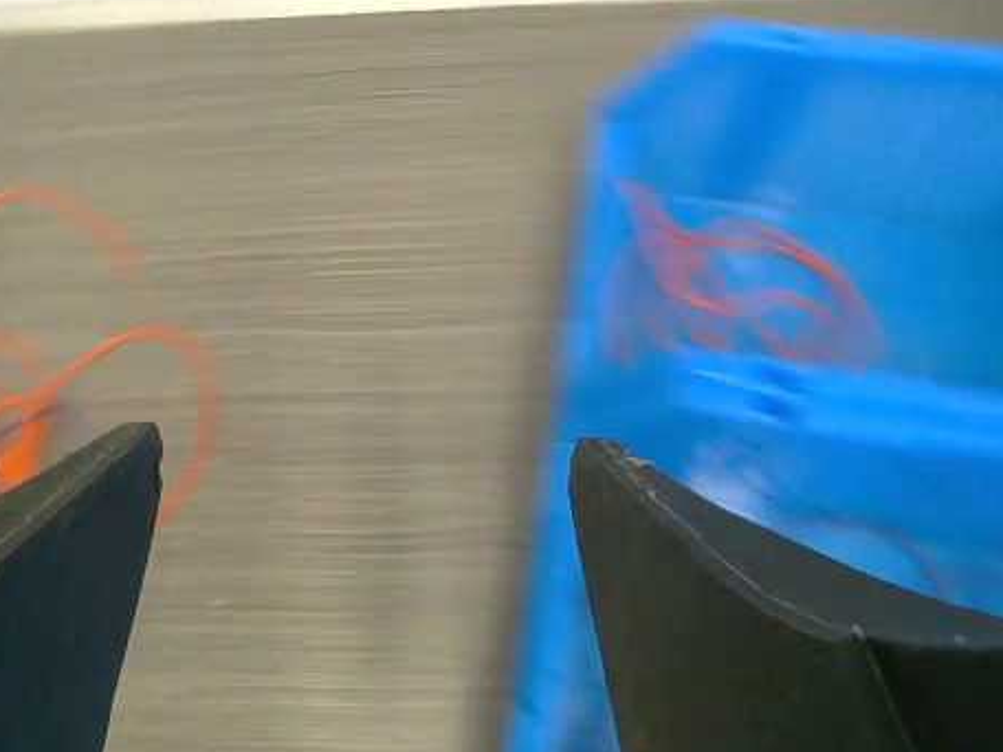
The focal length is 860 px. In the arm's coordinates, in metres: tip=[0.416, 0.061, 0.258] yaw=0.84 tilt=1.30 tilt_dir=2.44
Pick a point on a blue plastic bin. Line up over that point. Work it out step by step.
Blue plastic bin: pixel (913, 159)
Where the gripper would land: (431, 624)
Gap right in the image ~ 0.215 m
Gap up in the image ~ 0.185 m
Image right, in the arm's axes = (cos(yaw), sin(yaw)) = (cos(0.84), sin(0.84)) = (0.667, 0.745)
Image up, in the arm's axes = (-sin(yaw), cos(yaw)) = (-0.745, 0.667)
Move = gap right * image right + gap up * image up = 0.215 * (0.667, 0.745) + 0.185 * (-0.745, 0.667) = (0.006, 0.284) m
Goal = tip + move = (0.416, 0.061) + (0.006, 0.284) = (0.422, 0.345) m
Length of the move = sqrt(0.006**2 + 0.284**2) = 0.284 m
Lined up before moving (within 0.02 m)? 0.284 >= 0.02, so no
